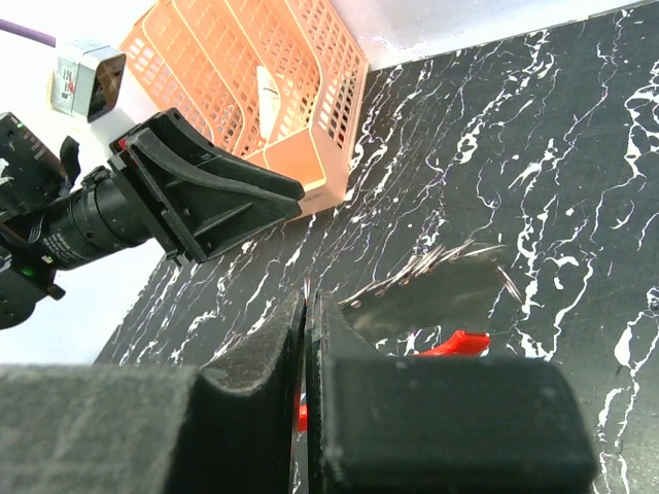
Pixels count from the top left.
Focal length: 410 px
> Which object, the blurred silvery key located at [432, 291] or the spot at pixel [636, 378], has more distance to the camera? Use a full sentence.
Of the blurred silvery key located at [432, 291] and the spot at pixel [636, 378], the one farther from the camera is the blurred silvery key located at [432, 291].
> Depth-wise, which is further back, the spot at pixel [288, 320] or the spot at pixel [158, 424]? Use a full sentence.
Comparing the spot at pixel [158, 424] and the spot at pixel [288, 320], the more distant object is the spot at pixel [288, 320].
> In the actual world, the spot at pixel [636, 378] is how far from the blurred silvery key located at [432, 291] in cm? Use a full sentence.
The straight-line distance between the spot at pixel [636, 378] and the blurred silvery key located at [432, 291] is 16.4cm.
> Is the spot at pixel [590, 189] in excess of 80cm from the lens?
no
> how far the spot at pixel [327, 153] from the spot at pixel [482, 288]
Measure in cm. Use a full sentence.
The segment joining the spot at pixel [327, 153] and the spot at pixel [482, 288] has a length of 27.6cm.
> Report the depth difference of the spot at pixel [327, 153] with respect to the spot at pixel [482, 288]. Measure in cm. Use a full sentence.
With the spot at pixel [482, 288] set to zero depth, the spot at pixel [327, 153] sits at 17.9cm.
> What's the 3D distance the spot at pixel [158, 424] to the spot at pixel [288, 320] in cm? Use a full sentence.
The vector from the spot at pixel [158, 424] to the spot at pixel [288, 320] has a length of 7.6cm.
